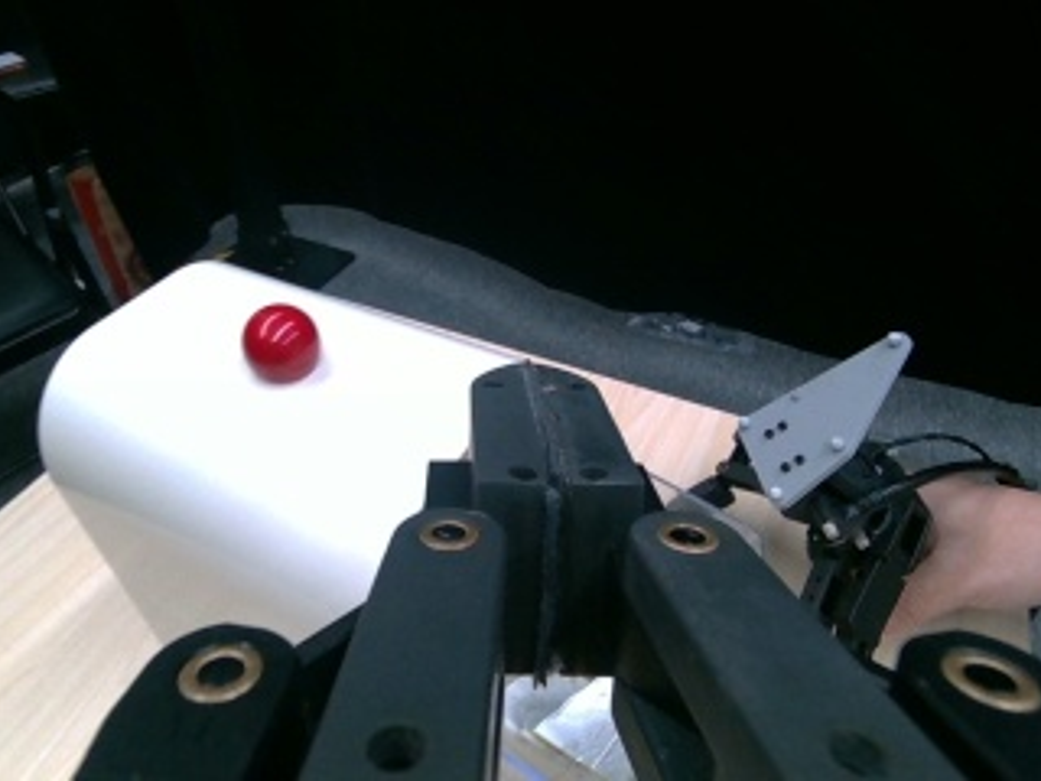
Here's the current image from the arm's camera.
The breadth of the small red knob is about 2.3 cm.
The scene depth at the small red knob is 23.0 cm.
